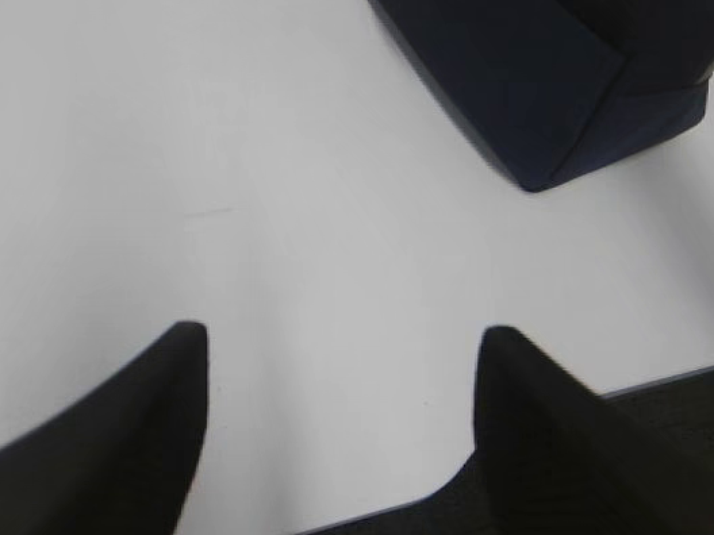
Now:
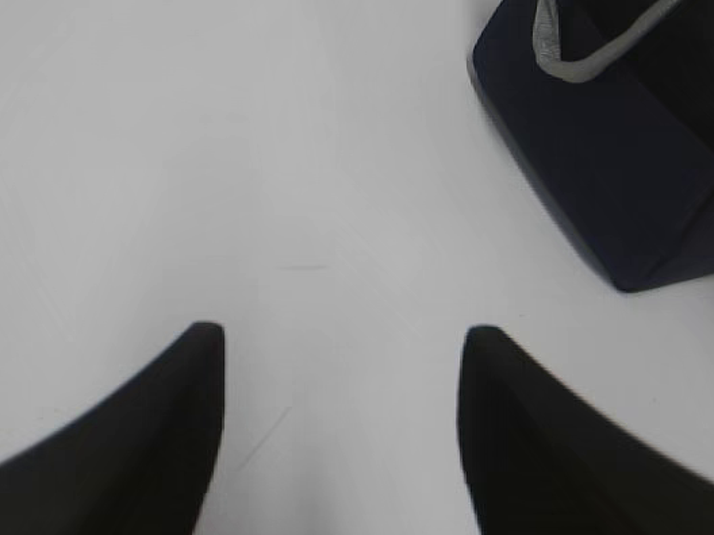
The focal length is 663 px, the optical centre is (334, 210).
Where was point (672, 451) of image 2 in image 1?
[588, 341]
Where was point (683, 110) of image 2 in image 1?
[575, 4]
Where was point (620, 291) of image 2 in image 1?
[526, 192]
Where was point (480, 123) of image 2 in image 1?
[375, 33]
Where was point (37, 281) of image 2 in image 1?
out of view
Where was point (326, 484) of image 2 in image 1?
[261, 430]
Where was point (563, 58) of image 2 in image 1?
out of view
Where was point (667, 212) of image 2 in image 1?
[567, 111]
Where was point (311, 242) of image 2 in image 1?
[214, 184]
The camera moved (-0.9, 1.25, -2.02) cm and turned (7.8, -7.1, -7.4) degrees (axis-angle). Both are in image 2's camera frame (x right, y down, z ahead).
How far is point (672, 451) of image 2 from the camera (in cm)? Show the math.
Match in image 1: (588, 341)
Lens distortion: small
Without the rotation = (588, 341) rotated by (-7.8, 7.1, 7.4) degrees = (673, 490)
Parallax in y = 490 - 451 = 39 px
Pixels from centre = 490 - 210 = 280 px
Depth = (focal length * move down - pixels from centre * move ahead) / parallax = (663 * 1.25 - 280 * (-2.02)) / 39 = (828.75 - (-565.6)) / 39 = 1394.35 / 39 = 35.8 cm
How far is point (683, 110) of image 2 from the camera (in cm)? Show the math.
Match in image 1: (575, 4)
Lens distortion: small
Without the rotation = (575, 4) rotated by (-7.8, 7.1, 7.4) degrees = (684, 129)
Parallax in y = 129 - 110 = 19 px
Pixels from centre = 129 - 210 = -81 px
Depth = (focal length * move down - pixels from centre * move ahead) / parallax = (663 * 1.25 - (-81) * (-2.02)) / 19 = (828.75 - 163.62) / 19 = 665.13 / 19 = 35.0 cm
